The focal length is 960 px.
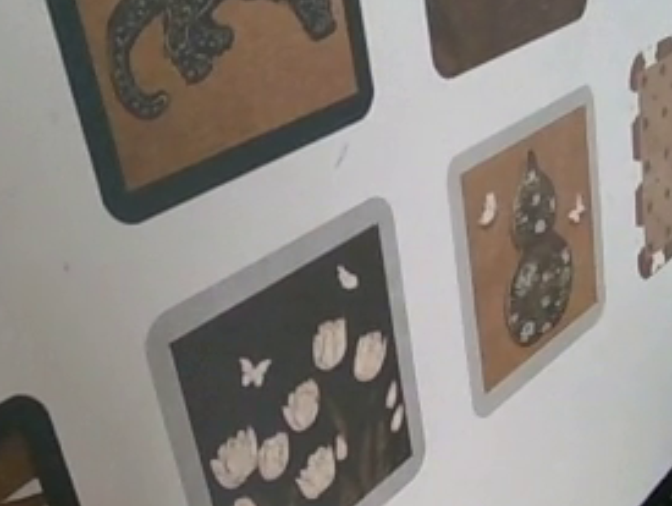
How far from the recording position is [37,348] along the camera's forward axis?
7.6 cm

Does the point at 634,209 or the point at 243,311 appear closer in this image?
the point at 243,311

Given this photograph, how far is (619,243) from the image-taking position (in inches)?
6.27

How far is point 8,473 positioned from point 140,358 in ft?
0.05

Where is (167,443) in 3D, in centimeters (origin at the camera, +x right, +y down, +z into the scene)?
(-1.6, 1.8, 8.8)

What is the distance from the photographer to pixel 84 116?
78 millimetres

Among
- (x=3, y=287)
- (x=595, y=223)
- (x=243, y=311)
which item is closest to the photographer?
(x=3, y=287)

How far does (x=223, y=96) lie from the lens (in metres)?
0.09

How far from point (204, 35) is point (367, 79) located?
0.02m

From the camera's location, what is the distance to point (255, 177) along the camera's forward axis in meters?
0.09

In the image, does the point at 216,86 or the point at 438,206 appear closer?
the point at 216,86

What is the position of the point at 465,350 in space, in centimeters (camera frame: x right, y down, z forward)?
(1.7, 1.3, 12.7)

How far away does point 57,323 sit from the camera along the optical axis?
7.7 cm

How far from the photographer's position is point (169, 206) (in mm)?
86

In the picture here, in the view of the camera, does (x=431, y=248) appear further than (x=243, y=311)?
Yes

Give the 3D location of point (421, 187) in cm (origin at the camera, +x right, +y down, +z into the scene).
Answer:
(1.0, -0.8, 11.6)

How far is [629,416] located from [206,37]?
0.12m

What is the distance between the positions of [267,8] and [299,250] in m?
0.02

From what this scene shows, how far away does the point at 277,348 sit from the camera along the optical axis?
0.10m

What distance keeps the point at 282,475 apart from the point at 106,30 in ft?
0.16

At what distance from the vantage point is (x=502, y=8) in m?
0.12

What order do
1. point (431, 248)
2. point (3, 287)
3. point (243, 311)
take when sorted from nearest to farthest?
point (3, 287), point (243, 311), point (431, 248)
